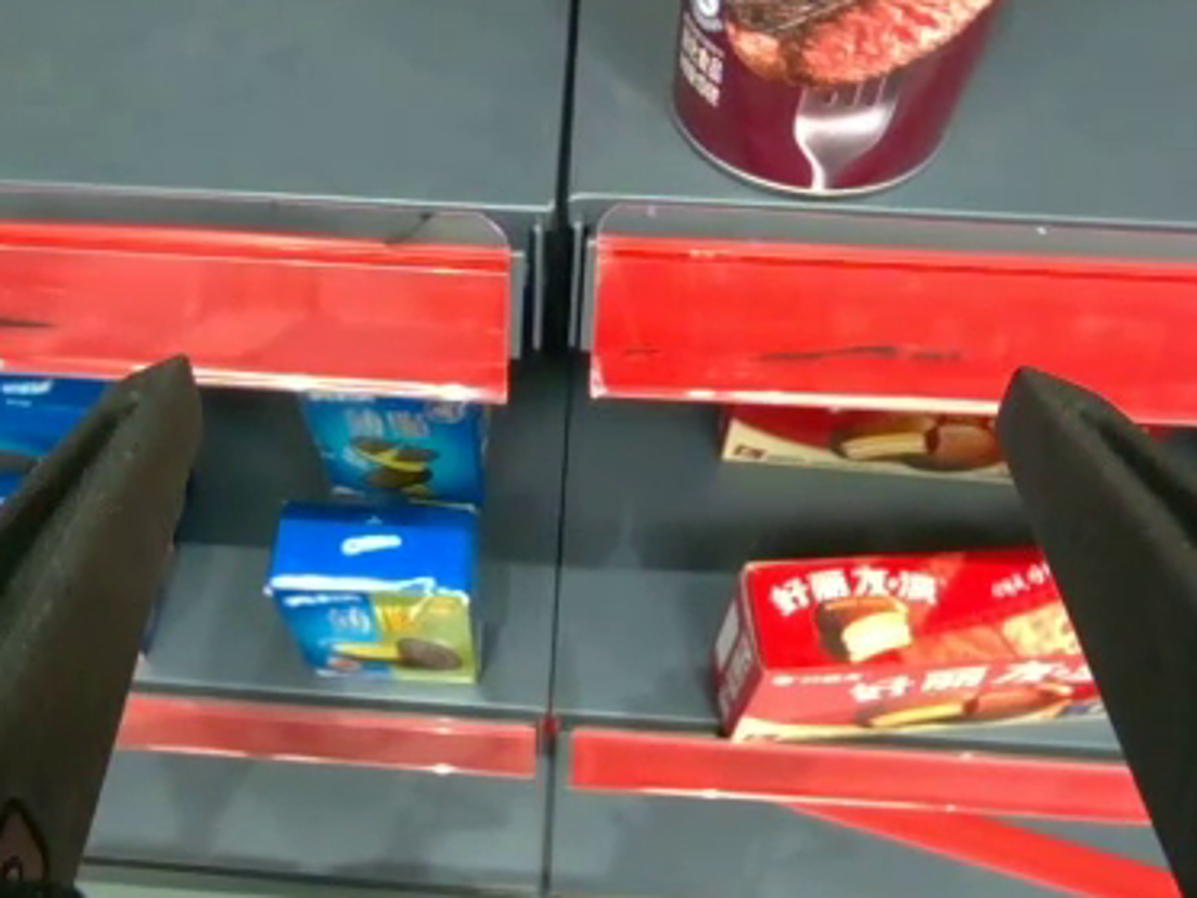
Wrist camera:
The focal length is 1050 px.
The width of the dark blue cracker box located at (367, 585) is 93 millimetres.
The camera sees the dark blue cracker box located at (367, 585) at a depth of 471 millimetres.
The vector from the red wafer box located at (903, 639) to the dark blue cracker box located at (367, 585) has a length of 244 millimetres.
